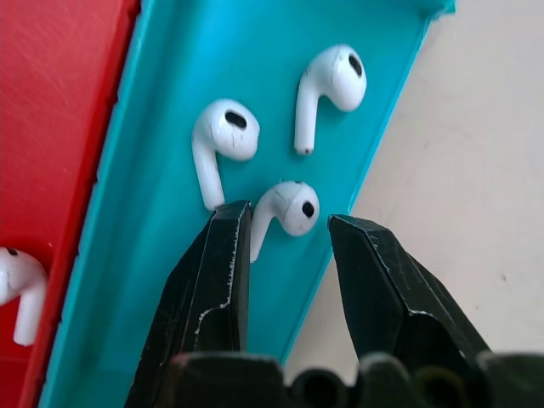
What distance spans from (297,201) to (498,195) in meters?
0.085

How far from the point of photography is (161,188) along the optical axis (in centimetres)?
9.8

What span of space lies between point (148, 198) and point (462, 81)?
0.109 meters

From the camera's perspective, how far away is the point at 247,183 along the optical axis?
0.345ft

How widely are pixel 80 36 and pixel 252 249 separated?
0.244ft

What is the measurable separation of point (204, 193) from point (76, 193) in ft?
0.106

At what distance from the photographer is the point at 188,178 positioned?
0.326 feet

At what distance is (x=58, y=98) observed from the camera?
0.086 metres

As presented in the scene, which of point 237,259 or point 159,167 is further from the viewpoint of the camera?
point 159,167

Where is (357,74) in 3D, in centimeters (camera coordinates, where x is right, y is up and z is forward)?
(2.5, 3.6, 9.4)

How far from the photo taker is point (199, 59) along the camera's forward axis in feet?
0.303

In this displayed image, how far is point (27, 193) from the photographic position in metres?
0.090

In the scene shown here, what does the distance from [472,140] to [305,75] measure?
67 mm

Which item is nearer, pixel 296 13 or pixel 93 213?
pixel 93 213

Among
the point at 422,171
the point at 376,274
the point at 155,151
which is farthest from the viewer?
the point at 422,171

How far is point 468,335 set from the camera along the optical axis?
0.058 meters

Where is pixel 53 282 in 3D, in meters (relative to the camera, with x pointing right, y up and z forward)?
(-0.051, -0.019, 0.080)

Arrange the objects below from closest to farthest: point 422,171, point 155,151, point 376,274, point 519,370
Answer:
point 519,370
point 376,274
point 155,151
point 422,171

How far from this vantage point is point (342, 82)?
3.66 inches

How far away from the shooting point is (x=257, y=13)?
0.094 metres

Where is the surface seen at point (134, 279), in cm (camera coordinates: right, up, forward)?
(-4.1, -2.4, 10.3)

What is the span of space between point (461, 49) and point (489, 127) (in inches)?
1.16

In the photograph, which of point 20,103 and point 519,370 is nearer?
point 519,370
